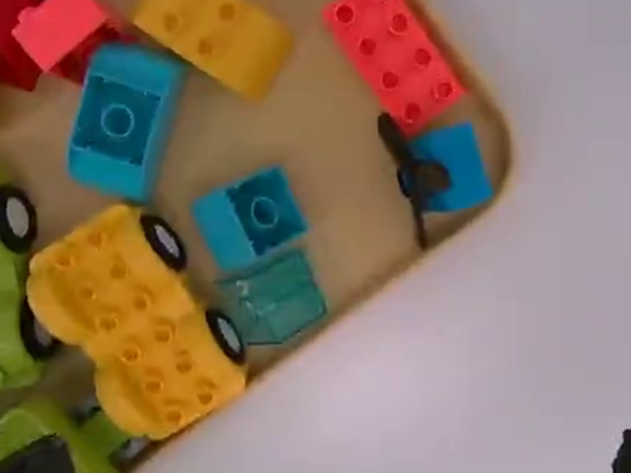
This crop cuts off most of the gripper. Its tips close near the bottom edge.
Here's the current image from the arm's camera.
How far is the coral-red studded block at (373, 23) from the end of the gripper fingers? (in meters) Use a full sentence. Measured at the fingertips, my distance to the coral-red studded block at (373, 23) is 0.19 m.
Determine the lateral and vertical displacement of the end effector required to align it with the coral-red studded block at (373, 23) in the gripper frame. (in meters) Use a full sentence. The in-plane displacement from the gripper axis to the coral-red studded block at (373, 23) amounts to 0.01 m to the right and 0.06 m up.
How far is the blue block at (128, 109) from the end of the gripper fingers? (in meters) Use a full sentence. Measured at the fingertips, my distance to the blue block at (128, 109) is 0.18 m.
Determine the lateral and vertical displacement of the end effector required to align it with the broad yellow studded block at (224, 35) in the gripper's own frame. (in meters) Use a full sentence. In the gripper's own frame, pointing the fingers straight at the broad yellow studded block at (224, 35) calls for a shift of 0.05 m to the left and 0.05 m up.
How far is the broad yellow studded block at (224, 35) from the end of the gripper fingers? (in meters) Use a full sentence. Measured at the fingertips, my distance to the broad yellow studded block at (224, 35) is 0.19 m.
